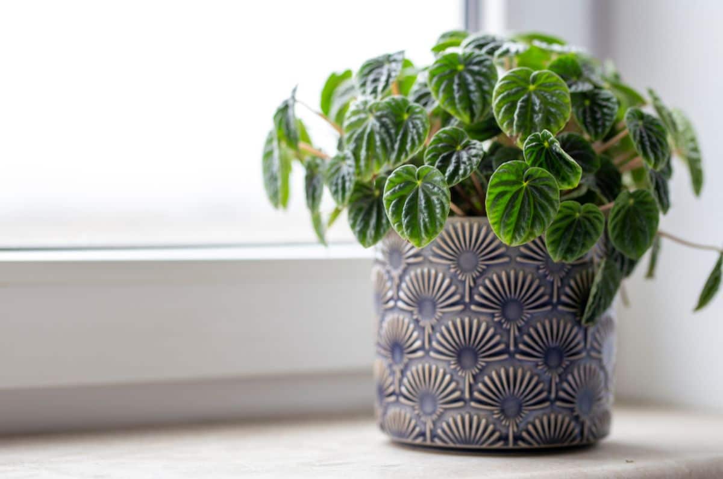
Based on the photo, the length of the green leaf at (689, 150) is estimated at 0.05 m.
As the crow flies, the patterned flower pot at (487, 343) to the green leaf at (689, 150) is 0.17 m.
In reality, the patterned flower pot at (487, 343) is 0.13 m wide.
